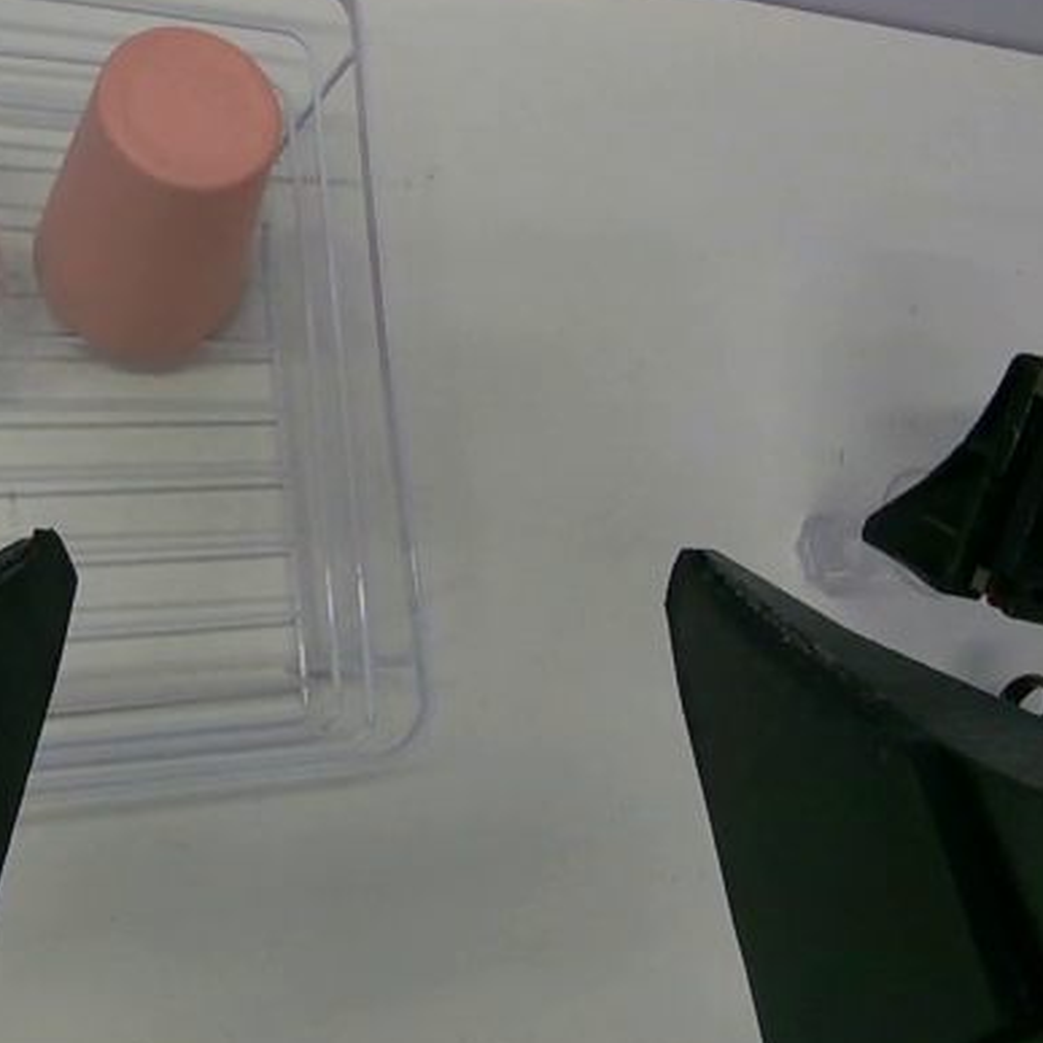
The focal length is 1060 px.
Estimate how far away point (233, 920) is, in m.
0.42
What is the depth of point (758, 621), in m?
0.11
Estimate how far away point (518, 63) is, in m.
0.59
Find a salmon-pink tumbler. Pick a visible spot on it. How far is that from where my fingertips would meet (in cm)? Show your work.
Where the fingertips would meet: pixel (366, 566), depth ≈ 14.9 cm
Salmon-pink tumbler: pixel (146, 238), depth ≈ 36.4 cm
Ahead = object depth − fingertip depth = 36.4 − 14.9 = 21.5 cm
Right of the fingertips ≈ -8.4 cm
Down from the fingertips ≈ -8.8 cm
Distance = √(ahead² + right² + down²) = √(21.5² + (-8.4)² + (-8.8)²) = 24.7 cm
